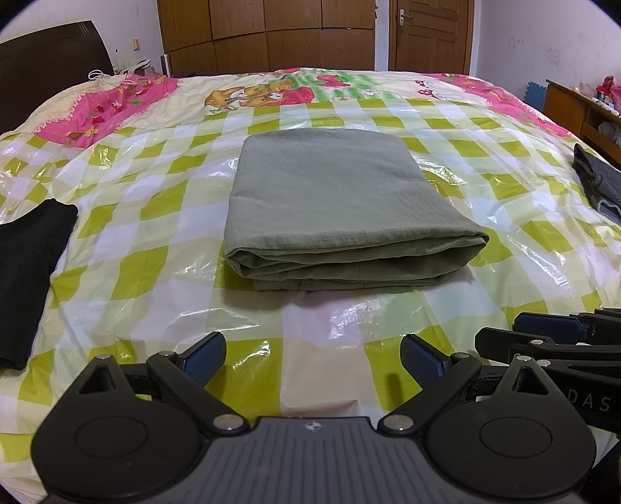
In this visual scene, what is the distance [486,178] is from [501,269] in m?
0.187

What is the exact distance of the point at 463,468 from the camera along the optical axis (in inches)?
1.65

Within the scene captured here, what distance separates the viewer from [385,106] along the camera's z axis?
1.737ft

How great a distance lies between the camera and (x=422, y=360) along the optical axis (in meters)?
0.117

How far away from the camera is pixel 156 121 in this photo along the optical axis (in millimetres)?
611

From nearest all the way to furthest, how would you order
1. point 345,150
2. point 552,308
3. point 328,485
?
1. point 328,485
2. point 552,308
3. point 345,150

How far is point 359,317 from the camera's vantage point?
0.203 meters

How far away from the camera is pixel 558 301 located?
19.0cm

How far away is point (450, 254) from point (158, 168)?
1.368ft

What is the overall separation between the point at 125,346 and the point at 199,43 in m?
2.454

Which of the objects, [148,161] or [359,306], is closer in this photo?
[359,306]

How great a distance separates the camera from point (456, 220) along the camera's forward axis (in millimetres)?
214

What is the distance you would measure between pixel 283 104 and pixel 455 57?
2823 mm

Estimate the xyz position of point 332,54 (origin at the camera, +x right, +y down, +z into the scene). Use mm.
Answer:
(144, -1680, 1794)

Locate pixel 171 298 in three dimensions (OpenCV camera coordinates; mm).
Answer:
(-114, 23, 212)

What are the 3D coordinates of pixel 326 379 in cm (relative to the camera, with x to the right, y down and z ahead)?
(0.8, 6.8, 17.0)

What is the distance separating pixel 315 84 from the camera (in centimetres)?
71.9

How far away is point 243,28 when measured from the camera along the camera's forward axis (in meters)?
1.583

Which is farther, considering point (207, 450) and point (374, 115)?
point (374, 115)

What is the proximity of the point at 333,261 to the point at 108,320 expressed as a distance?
7.65 inches

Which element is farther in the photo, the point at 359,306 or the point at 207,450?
the point at 359,306

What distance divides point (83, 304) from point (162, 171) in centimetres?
24.3

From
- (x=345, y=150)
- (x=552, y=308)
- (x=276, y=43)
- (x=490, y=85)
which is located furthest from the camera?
(x=276, y=43)
